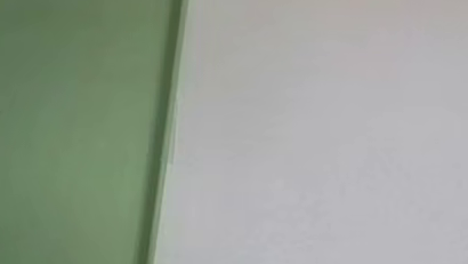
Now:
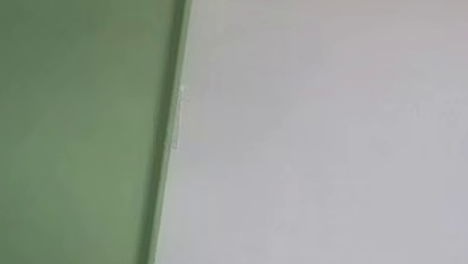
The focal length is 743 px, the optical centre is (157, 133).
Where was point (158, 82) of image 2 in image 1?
[153, 100]
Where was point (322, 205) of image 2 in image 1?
[317, 219]
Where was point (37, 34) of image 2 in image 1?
[33, 54]
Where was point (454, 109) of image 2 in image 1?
[446, 122]
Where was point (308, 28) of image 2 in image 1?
[301, 44]
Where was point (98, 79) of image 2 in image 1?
[94, 97]
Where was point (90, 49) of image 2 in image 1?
[86, 68]
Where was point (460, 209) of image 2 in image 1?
[453, 222]
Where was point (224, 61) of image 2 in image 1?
[218, 78]
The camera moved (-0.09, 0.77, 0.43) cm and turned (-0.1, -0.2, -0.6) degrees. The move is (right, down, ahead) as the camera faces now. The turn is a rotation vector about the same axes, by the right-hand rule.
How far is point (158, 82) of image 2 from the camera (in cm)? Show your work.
Match in image 1: (153, 100)
Lens distortion: small
With the camera's turn undone = (153, 100) rotated by (0.1, 0.2, 0.6) degrees = (156, 99)
Shift in y = 99 - 82 = 17 px
Pixels from centre = 99 - 133 = -34 px
Depth = (focal length * move down - pixels from centre * move ahead) / shift = (743 * 0.77 - (-34) * 0.43) / 17 = (572.11 - (-14.62)) / 17 = 586.73 / 17 = 34.5 cm
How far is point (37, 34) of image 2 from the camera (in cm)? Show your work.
Match in image 1: (33, 54)
Lens distortion: small
With the camera's turn undone = (33, 54) rotated by (0.1, 0.2, 0.6) degrees = (36, 51)
Shift in y = 51 - 34 = 17 px
Pixels from centre = 51 - 133 = -82 px
Depth = (focal length * move down - pixels from centre * move ahead) / shift = (743 * 0.77 - (-82) * 0.43) / 17 = (572.11 - (-35.26)) / 17 = 607.37 / 17 = 35.7 cm
